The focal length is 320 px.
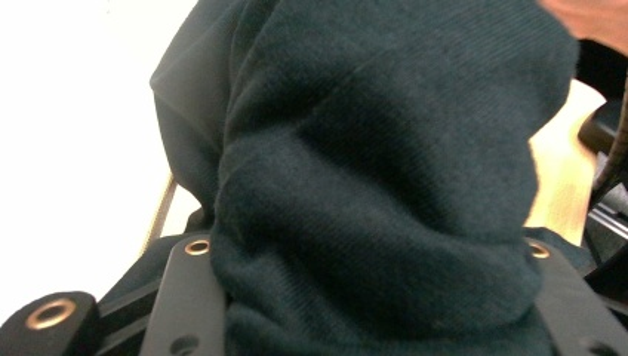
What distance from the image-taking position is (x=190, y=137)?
122mm

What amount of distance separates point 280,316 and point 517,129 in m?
0.058

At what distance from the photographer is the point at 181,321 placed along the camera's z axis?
0.063 meters

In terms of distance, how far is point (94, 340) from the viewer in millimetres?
64

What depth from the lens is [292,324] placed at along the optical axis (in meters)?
0.061

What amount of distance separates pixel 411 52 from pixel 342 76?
0.013m

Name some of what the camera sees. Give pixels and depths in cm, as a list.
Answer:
- garment (371, 206): 5.9 cm

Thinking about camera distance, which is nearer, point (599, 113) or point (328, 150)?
point (328, 150)

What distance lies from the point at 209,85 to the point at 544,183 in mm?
306

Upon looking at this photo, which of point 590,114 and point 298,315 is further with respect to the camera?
point 590,114

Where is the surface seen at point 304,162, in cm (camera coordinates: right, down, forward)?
(-0.2, -0.3, 6.3)

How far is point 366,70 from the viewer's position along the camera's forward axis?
0.055 metres

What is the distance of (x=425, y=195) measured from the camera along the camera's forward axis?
0.057 m

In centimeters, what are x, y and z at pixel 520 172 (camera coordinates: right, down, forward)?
(4.1, -0.1, 6.3)

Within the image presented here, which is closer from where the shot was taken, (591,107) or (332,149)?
(332,149)

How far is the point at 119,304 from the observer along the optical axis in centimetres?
7.2

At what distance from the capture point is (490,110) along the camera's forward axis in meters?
0.060

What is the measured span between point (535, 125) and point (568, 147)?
1.078 feet
